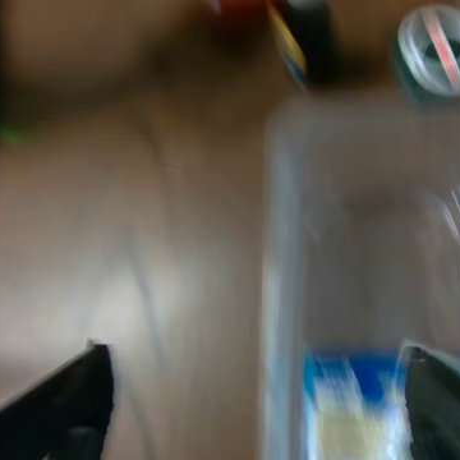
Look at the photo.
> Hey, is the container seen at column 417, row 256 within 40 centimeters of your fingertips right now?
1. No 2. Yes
2. Yes
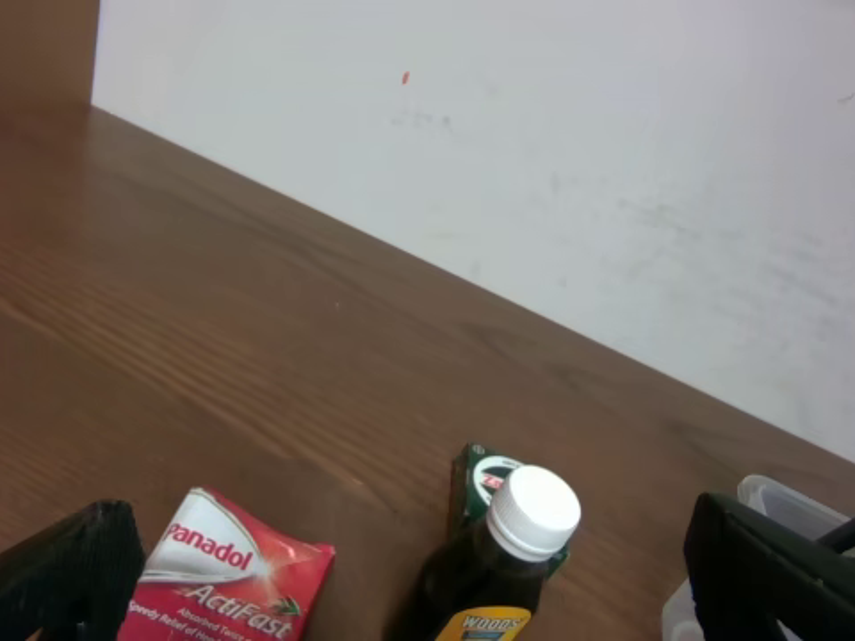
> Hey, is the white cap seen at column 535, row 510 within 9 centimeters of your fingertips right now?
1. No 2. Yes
1. No
